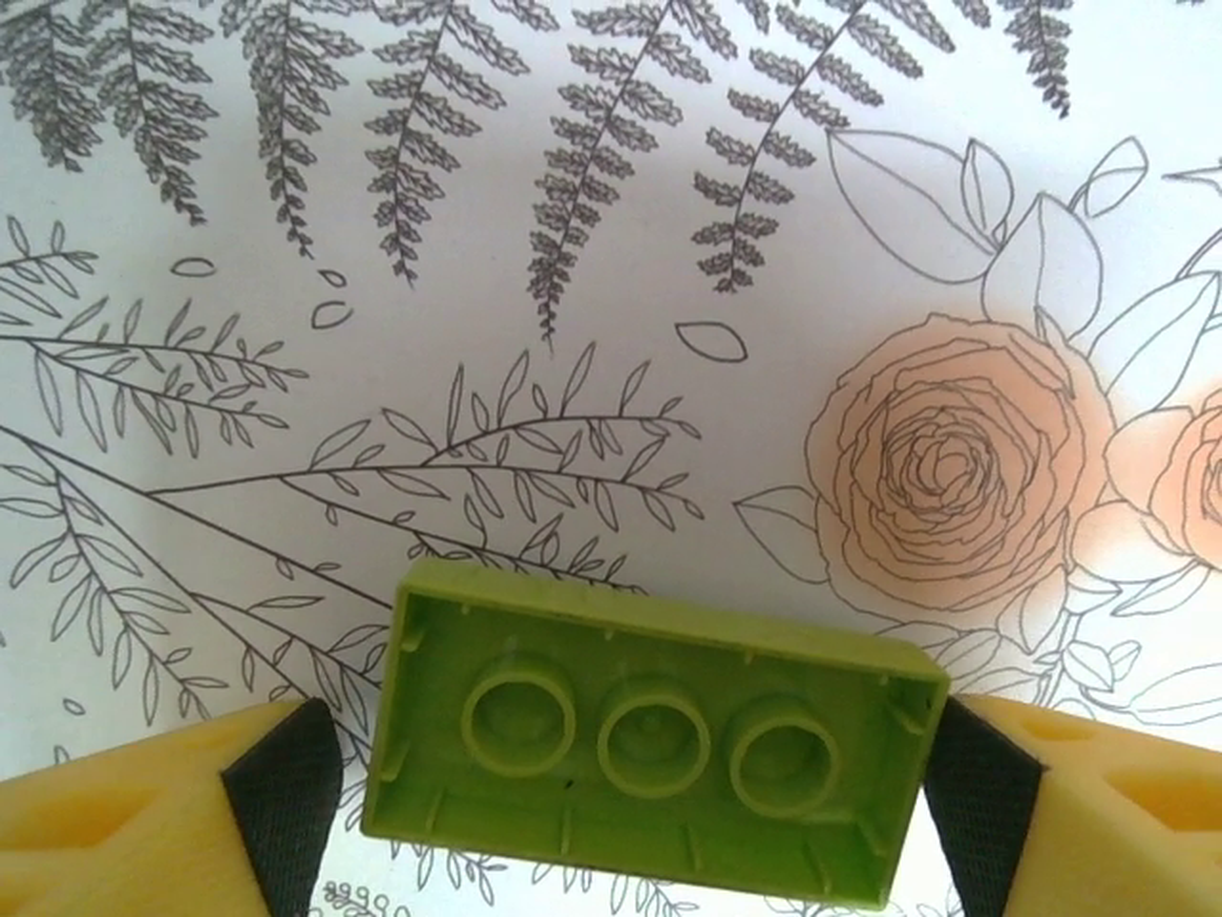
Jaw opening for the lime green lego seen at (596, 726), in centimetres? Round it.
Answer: About 3 cm.
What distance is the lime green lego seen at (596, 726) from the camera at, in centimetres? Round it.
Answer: About 9 cm.
